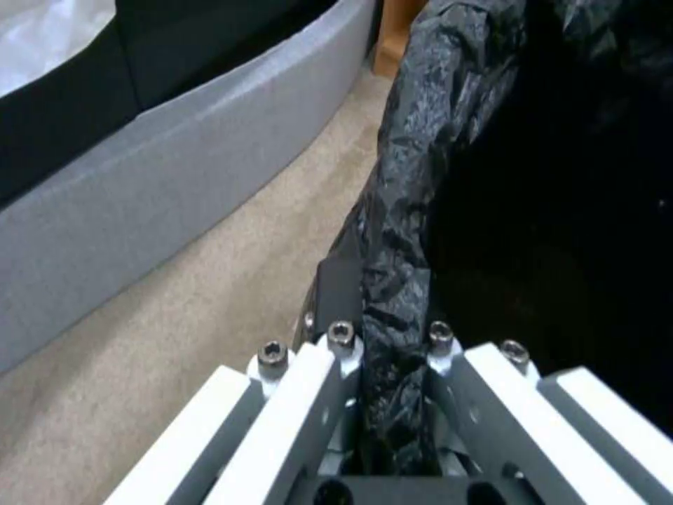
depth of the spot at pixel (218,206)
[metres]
0.61 m
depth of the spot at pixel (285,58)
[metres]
0.61 m
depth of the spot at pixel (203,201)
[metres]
0.58 m
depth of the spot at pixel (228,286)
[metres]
0.57 m
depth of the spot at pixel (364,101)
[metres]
0.90 m
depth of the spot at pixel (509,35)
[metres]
0.14 m
